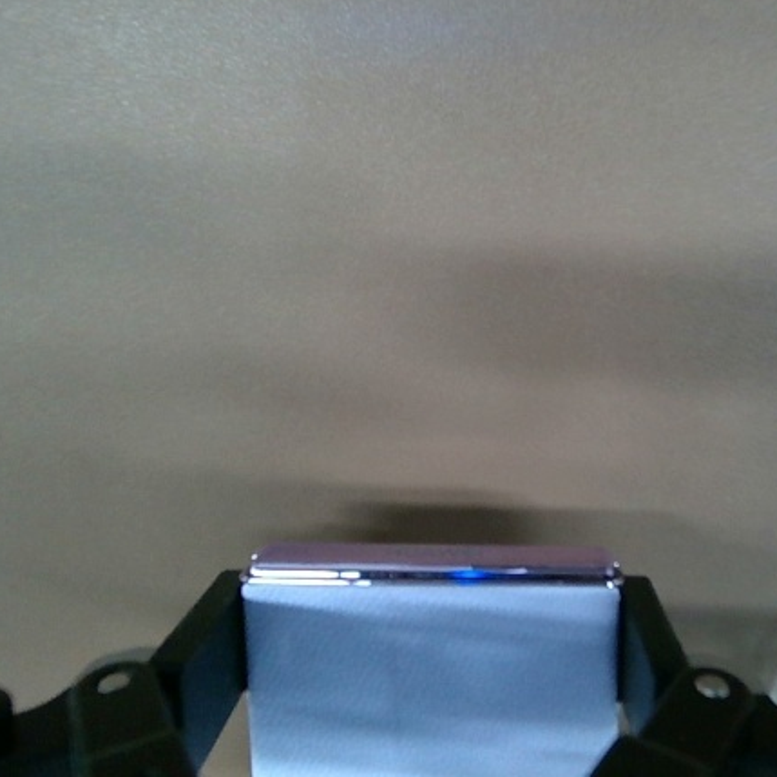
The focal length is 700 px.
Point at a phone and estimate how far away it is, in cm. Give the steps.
Pixel: (404, 660)
Endpoints: (249, 660), (614, 660)
Apparent span = 614 - 249 = 365 px
Physical span ≈ 7.2 cm
Depth = focal length × physical span / apparent span = 700 × 7.2 / 365 = 13.8 cm
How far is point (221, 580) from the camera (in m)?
0.144
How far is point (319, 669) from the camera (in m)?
0.139
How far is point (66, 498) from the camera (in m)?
0.176
